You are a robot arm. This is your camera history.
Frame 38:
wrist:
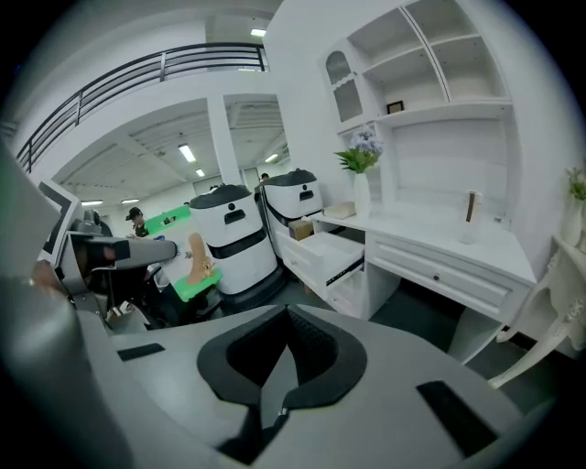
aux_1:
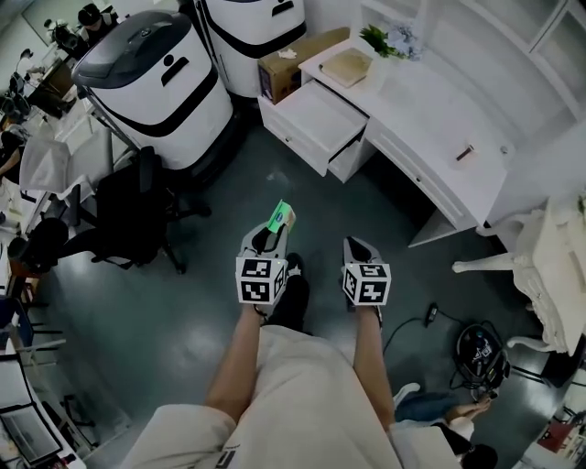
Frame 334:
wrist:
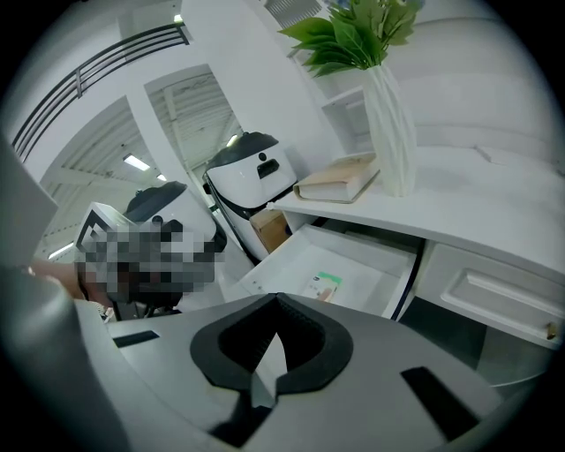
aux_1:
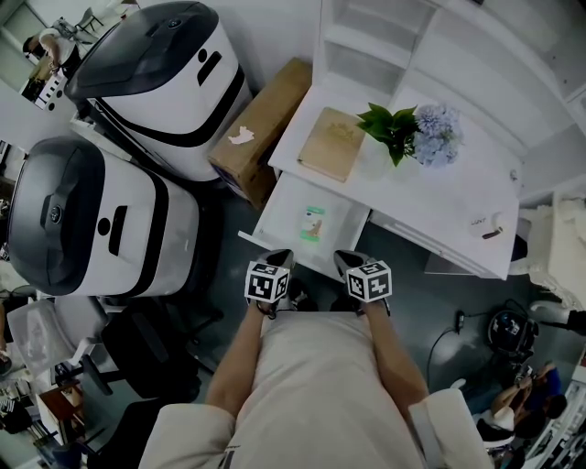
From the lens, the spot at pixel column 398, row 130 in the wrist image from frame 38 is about 63.5 centimetres away.
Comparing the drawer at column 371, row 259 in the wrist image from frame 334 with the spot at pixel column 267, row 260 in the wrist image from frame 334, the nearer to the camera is the drawer at column 371, row 259 in the wrist image from frame 334.
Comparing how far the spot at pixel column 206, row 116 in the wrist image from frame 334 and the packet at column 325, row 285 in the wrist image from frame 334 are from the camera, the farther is the spot at pixel column 206, row 116 in the wrist image from frame 334.
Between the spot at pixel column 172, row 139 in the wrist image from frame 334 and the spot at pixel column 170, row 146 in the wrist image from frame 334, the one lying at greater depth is the spot at pixel column 172, row 139 in the wrist image from frame 334.
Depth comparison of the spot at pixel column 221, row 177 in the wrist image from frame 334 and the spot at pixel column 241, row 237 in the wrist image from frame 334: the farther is the spot at pixel column 241, row 237 in the wrist image from frame 334.
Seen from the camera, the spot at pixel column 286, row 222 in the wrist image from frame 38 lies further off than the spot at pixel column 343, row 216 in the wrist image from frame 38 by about 57.8 centimetres.
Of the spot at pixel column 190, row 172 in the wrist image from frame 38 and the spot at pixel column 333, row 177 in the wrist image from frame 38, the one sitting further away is the spot at pixel column 190, row 172 in the wrist image from frame 38.
